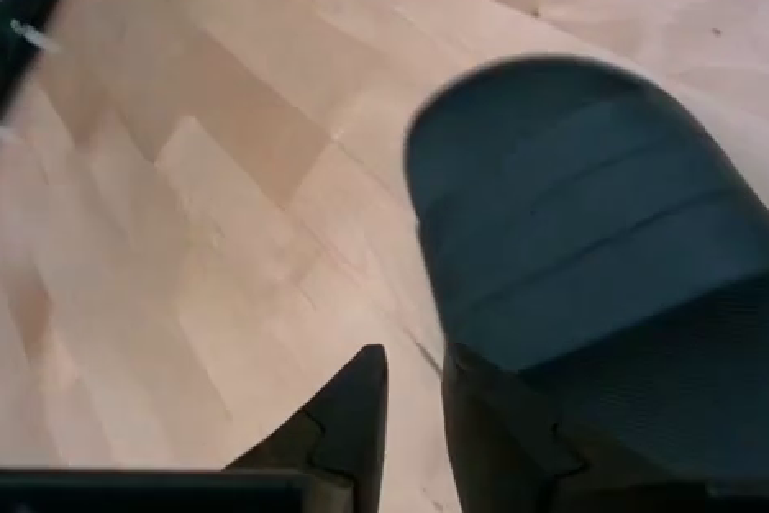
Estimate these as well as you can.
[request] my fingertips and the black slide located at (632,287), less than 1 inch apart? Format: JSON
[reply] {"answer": false}
